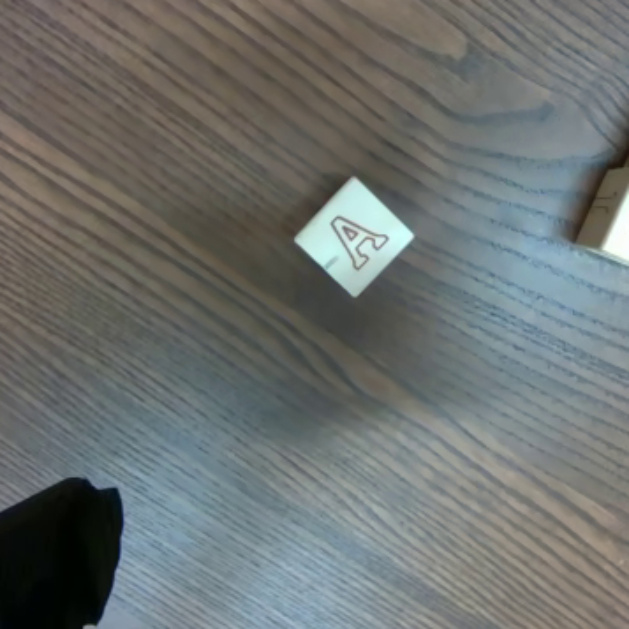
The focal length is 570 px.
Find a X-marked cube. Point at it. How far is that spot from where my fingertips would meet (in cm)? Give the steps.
Where the fingertips would meet: pixel (375, 516), depth ≈ 9.5 cm
X-marked cube: pixel (353, 238), depth ≈ 19.3 cm
Ahead = object depth − fingertip depth = 19.3 − 9.5 = 9.8 cm
Right of the fingertips ≈ -0.8 cm
Down from the fingertips ≈ -5.9 cm
Distance = √(ahead² + right² + down²) = √(9.8² + (-0.8)² + (-5.9)²) = 11.5 cm
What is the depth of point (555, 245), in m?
0.224
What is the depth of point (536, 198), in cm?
22.1
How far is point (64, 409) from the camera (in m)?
0.236
